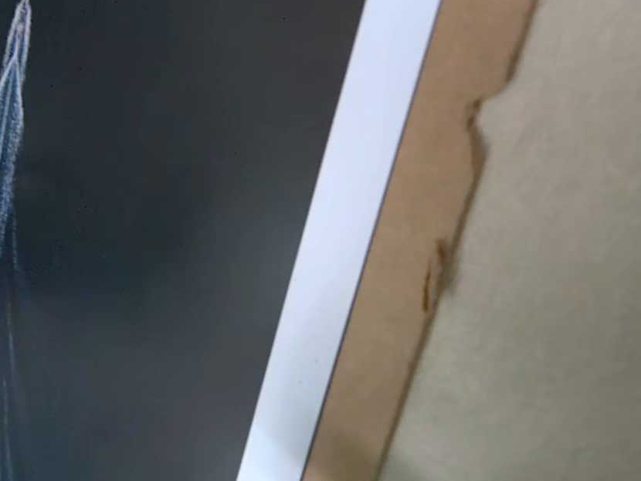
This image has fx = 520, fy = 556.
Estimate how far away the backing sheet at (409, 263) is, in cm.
10.5
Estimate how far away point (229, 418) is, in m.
0.132
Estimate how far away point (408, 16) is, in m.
0.105
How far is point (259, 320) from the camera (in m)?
0.127
